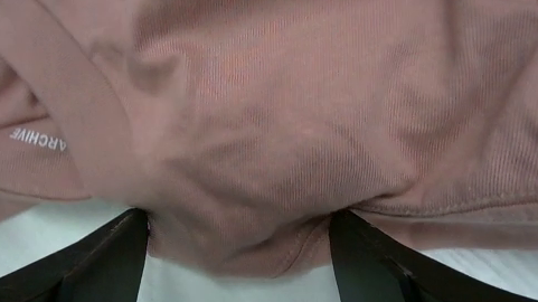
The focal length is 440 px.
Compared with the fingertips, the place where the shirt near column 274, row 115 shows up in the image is higher.
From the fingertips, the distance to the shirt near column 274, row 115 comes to 4.3 cm.
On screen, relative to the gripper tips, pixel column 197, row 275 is lower.
